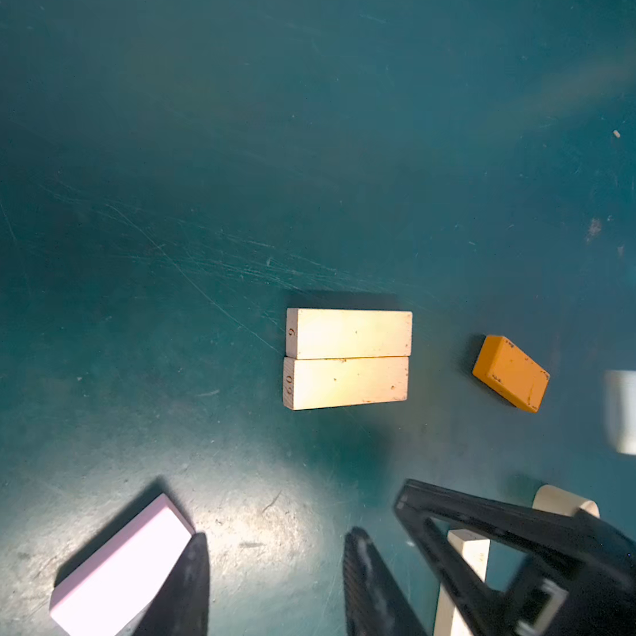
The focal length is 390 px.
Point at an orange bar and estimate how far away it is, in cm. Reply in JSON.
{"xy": [510, 373], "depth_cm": 26.0}
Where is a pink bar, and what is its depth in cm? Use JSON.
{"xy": [121, 573], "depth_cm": 16.9}
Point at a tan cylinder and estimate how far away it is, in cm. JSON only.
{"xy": [565, 498], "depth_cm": 28.8}
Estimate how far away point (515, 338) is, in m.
0.282
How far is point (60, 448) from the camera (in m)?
0.171
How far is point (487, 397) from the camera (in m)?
0.274
